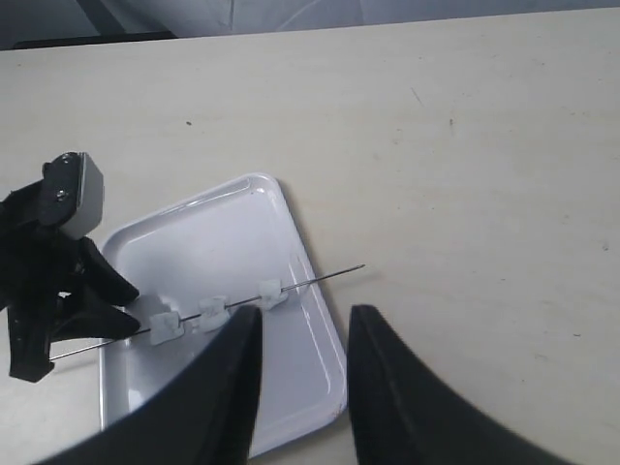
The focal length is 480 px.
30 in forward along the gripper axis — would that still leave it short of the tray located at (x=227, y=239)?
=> no
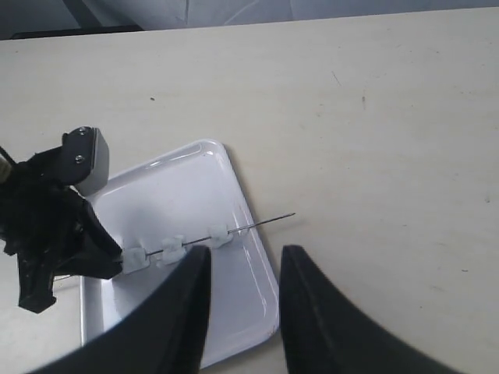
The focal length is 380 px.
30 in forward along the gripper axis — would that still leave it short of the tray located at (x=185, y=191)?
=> no
